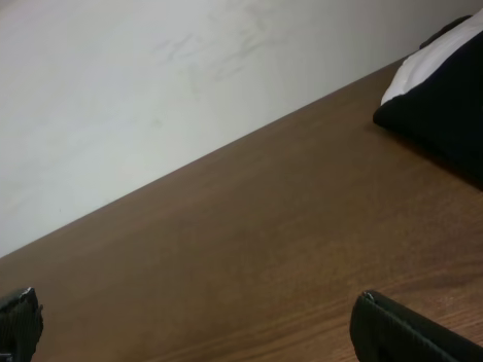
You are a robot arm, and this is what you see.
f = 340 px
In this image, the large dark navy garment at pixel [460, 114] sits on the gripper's right.
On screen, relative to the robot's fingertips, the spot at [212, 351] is lower.
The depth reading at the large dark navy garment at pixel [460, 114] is 13.3 inches.
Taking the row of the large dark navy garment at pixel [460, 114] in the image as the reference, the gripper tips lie below it.
